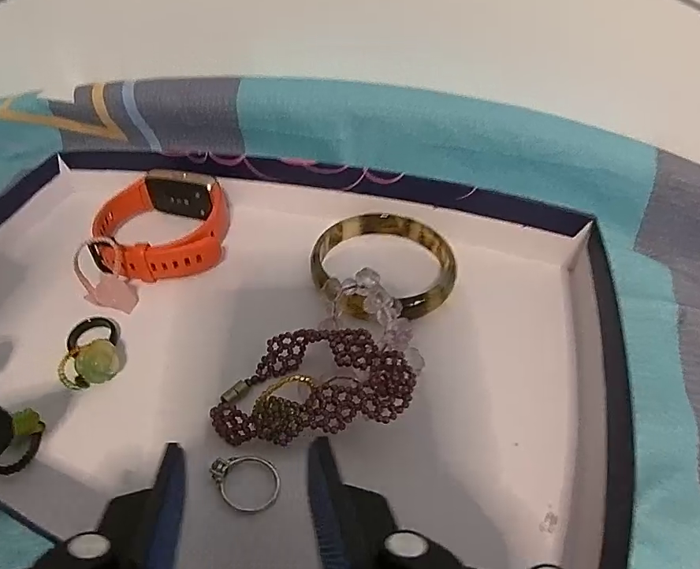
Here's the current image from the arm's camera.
1. How far does pixel <642, 440> lie from the point of view of this shot in mm? No need to be exact. Use a full sentence.
Pixel <642, 440> sits 150 millimeters from the camera.
2. Does pixel <288, 4> lie beyond 190 millimeters of the camera? Write 1 for yes and 0 for no.
1
3. How far away does pixel <173, 68> sit from the point where this was shot in mm? No need to be exact. Use a full sentence.
Pixel <173, 68> sits 296 millimeters from the camera.
4. Give an estimate of the distance between pixel <323, 148> and pixel <72, 440>. [mm] No need to be exact. Use a full sentence.
Measured point to point, pixel <323, 148> and pixel <72, 440> are 214 millimeters apart.
5. Would you say pixel <72, 440> is behind pixel <139, 262>, depth-wise, from the camera's view? Write 1 for yes and 0 for no.
0
6. Need depth of pixel <323, 148> from the camera. [mm] No need to be exact. Use a full sentence.
Pixel <323, 148> appears at a camera distance of 285 millimeters.
7. Tell me the distance from the viewpoint to pixel <372, 127>. [mm] No need to be exact. Use a full sentence.
Seen from the camera, pixel <372, 127> lies at a depth of 271 millimeters.
